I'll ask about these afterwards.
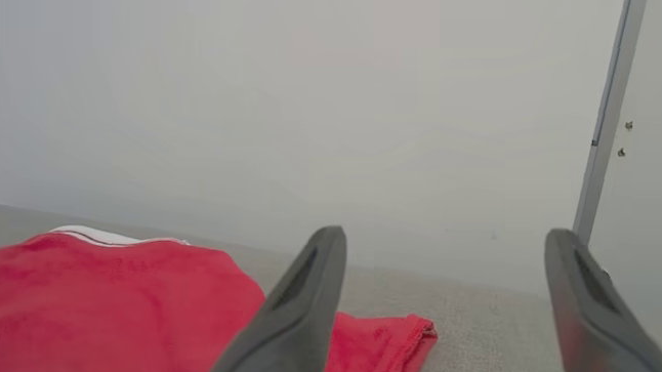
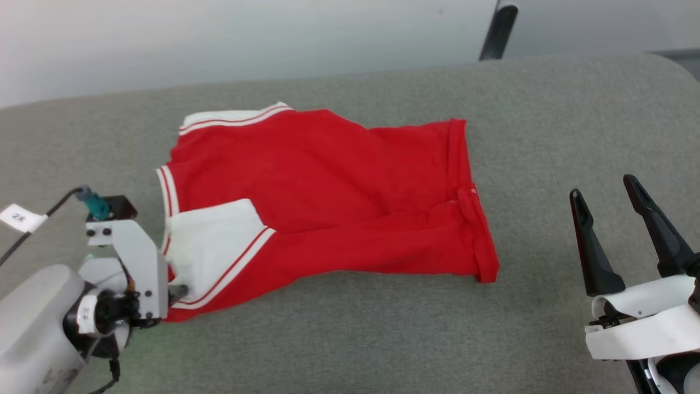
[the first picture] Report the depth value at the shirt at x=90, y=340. 0.39 m.
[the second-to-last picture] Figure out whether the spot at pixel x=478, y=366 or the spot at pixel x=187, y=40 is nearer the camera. The spot at pixel x=478, y=366.
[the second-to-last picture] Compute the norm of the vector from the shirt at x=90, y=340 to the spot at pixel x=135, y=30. 0.45 m.
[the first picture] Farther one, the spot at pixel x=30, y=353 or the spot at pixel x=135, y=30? The spot at pixel x=135, y=30.
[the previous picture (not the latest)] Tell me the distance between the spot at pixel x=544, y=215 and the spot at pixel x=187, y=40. 0.52 m.
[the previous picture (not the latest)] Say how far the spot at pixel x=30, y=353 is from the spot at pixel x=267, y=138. 0.39 m.
